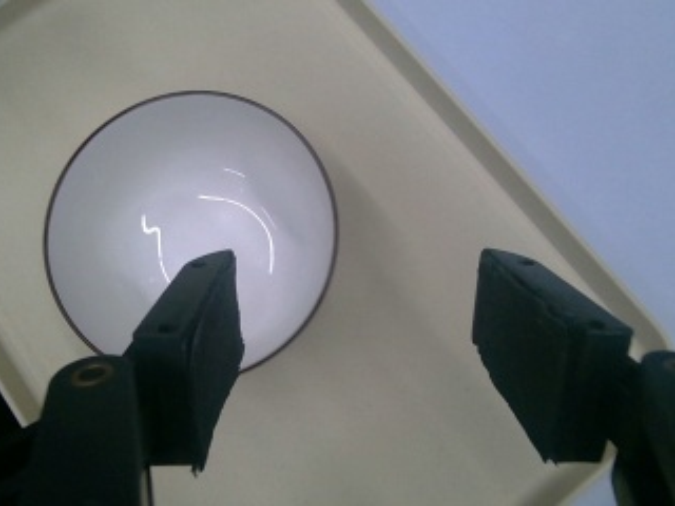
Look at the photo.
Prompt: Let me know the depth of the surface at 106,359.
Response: 0.067 m

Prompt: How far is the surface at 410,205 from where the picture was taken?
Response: 0.243 m

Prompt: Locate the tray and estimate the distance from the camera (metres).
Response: 418,348, 0.231 m

